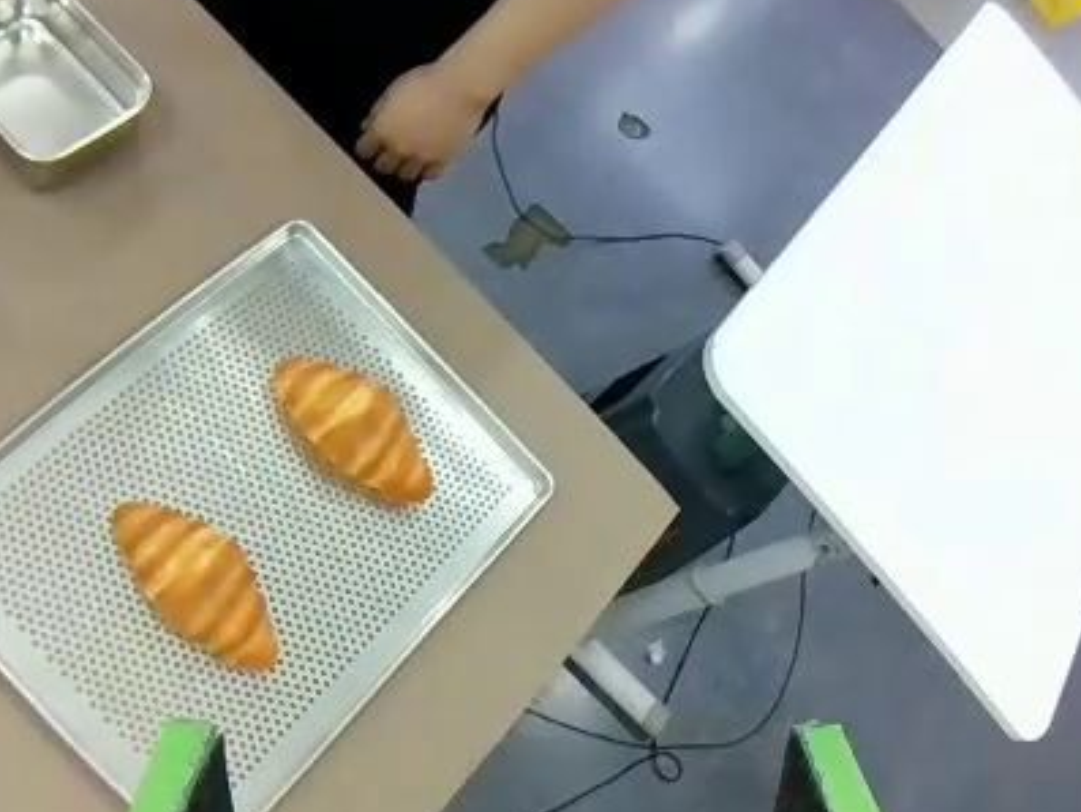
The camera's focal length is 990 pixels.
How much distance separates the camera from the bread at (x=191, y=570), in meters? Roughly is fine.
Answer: 0.62 meters
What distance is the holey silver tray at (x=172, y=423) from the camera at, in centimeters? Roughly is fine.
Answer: 69 centimeters
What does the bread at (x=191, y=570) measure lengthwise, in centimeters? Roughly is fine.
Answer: 13 centimeters
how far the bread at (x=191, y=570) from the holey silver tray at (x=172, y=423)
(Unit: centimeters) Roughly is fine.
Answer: 13 centimeters
